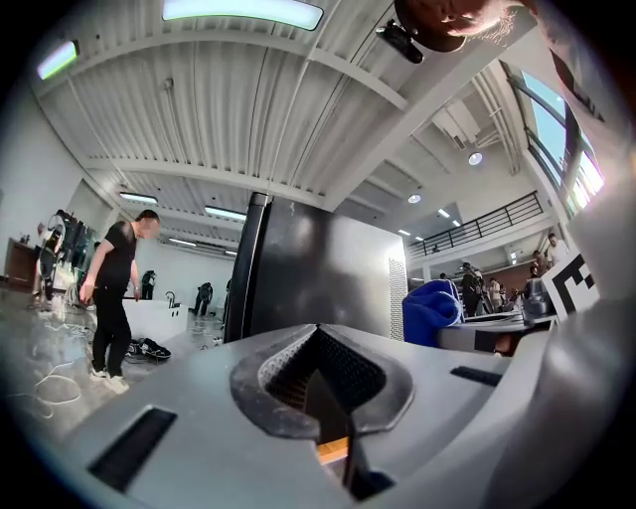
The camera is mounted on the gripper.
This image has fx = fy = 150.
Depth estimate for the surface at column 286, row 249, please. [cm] ~24.7 centimeters
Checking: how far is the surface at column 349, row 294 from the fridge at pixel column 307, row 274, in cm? ~8.9 centimeters
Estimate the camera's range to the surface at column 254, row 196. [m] ~0.253 meters
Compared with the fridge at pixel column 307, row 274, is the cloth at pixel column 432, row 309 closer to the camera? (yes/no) Yes
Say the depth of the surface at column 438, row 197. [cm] ~337.9 centimeters
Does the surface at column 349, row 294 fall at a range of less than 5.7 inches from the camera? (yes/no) No
